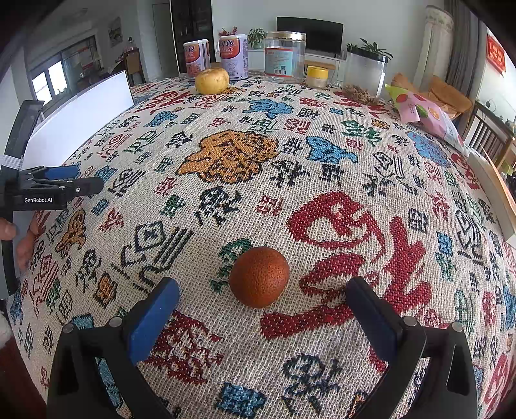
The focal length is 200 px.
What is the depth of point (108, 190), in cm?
16.7
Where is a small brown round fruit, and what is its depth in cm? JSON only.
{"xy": [258, 277], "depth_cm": 8.9}
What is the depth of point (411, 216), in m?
0.14
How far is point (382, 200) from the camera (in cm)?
14.5
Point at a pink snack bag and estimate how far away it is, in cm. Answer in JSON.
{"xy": [412, 106], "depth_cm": 23.2}
